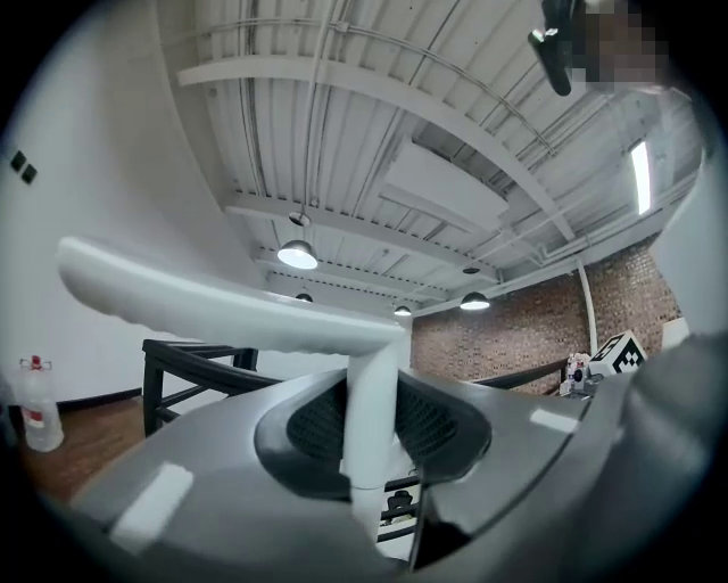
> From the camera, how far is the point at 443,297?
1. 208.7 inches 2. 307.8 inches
1
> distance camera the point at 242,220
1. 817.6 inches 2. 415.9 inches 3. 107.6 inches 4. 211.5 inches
3
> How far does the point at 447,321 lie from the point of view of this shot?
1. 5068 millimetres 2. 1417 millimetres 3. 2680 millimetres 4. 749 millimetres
1
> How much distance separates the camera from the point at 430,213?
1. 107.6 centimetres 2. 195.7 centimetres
2
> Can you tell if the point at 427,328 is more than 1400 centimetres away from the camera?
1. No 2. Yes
1
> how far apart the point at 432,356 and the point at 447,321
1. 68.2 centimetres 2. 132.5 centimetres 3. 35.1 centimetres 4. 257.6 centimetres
2
